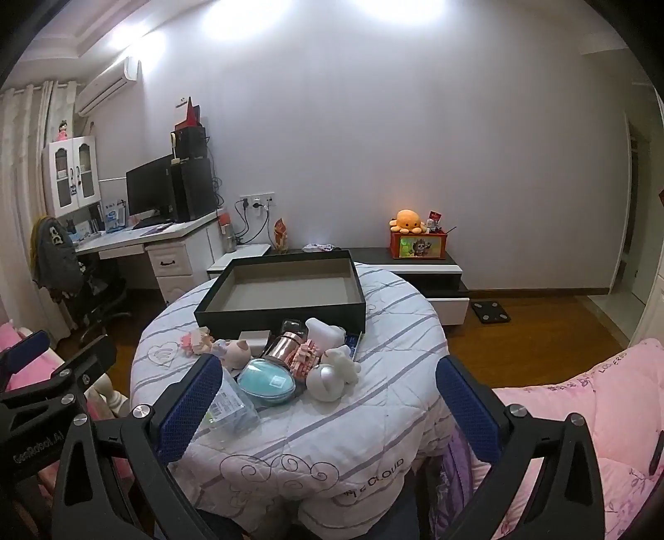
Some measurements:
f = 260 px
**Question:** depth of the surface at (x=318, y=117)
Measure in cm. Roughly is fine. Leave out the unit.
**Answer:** 131

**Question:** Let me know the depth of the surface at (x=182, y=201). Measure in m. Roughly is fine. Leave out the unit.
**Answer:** 1.28

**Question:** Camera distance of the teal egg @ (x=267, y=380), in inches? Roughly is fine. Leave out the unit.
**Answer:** 11

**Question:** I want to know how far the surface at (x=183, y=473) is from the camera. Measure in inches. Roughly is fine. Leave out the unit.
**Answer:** 9

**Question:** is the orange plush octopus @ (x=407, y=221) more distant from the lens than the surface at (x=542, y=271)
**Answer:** no

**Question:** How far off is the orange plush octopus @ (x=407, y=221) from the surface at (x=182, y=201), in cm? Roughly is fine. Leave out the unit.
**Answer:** 131

